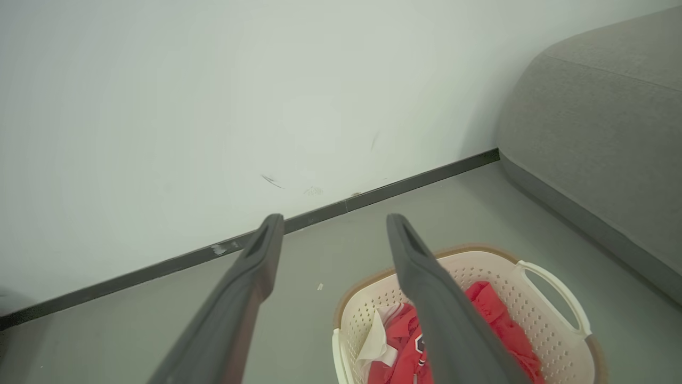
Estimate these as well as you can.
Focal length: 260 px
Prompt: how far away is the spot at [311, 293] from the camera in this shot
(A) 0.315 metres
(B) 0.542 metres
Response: B

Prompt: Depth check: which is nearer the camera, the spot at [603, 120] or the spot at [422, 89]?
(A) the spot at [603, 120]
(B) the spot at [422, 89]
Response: A

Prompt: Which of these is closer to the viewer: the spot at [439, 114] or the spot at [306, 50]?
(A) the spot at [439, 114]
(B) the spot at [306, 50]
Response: B

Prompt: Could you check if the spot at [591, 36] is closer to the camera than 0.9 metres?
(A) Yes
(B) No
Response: A

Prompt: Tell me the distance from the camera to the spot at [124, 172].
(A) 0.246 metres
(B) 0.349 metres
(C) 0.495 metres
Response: C

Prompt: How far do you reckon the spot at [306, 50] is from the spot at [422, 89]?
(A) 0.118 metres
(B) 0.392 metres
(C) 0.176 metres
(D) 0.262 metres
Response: D

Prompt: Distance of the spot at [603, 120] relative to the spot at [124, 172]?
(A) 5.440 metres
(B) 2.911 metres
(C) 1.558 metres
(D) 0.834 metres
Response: D

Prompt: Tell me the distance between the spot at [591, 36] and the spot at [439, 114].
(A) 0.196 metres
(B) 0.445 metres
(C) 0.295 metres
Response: C

